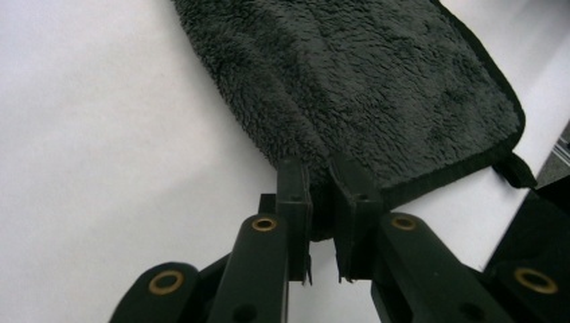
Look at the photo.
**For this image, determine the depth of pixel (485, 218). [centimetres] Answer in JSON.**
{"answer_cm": 14.9}

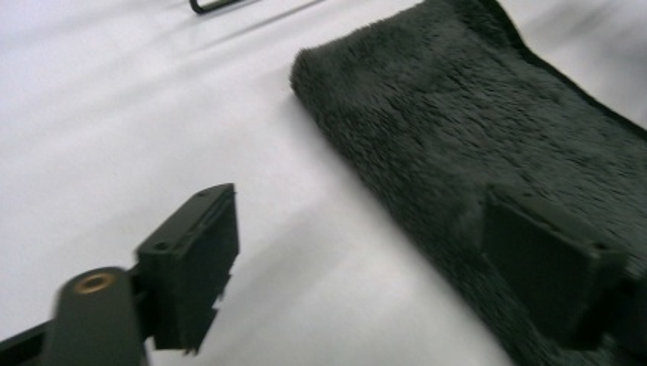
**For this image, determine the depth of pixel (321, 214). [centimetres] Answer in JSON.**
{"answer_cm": 15.3}

